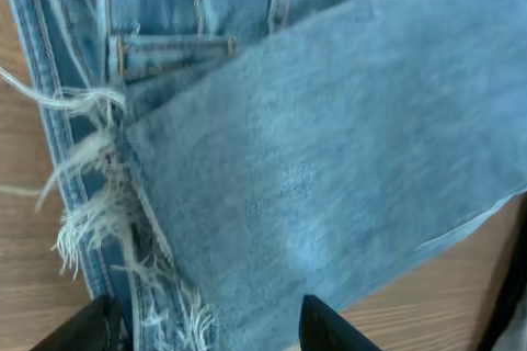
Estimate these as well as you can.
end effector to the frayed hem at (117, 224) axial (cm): 5.6
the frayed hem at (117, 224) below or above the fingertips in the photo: above
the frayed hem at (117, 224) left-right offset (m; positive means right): -0.039
